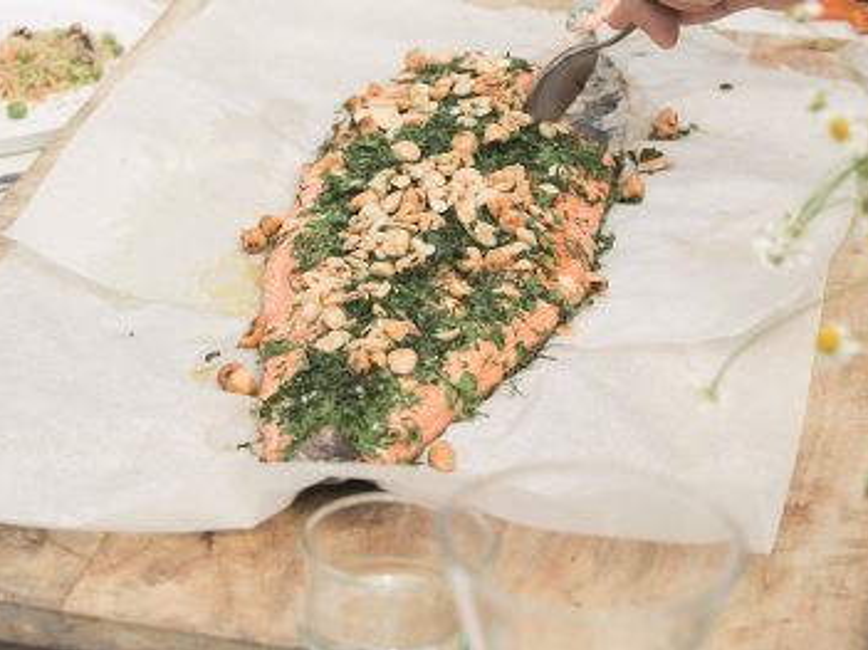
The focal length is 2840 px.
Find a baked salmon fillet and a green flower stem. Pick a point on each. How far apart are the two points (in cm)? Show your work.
Baked salmon fillet: at (421, 260), depth ≈ 183.9 cm
Green flower stem: at (780, 322), depth ≈ 135.2 cm
Gap in the image plane ≈ 17.2 cm
Depth gap = 183.9 - 135.2 = 48.7 cm
Straight-line distance = √(gap in the image plane² + depth gap²) = √(17.2² + 48.7²) = 51.6 cm
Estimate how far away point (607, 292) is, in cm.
187.2
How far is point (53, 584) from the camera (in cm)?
156.7
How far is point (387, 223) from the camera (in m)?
1.880
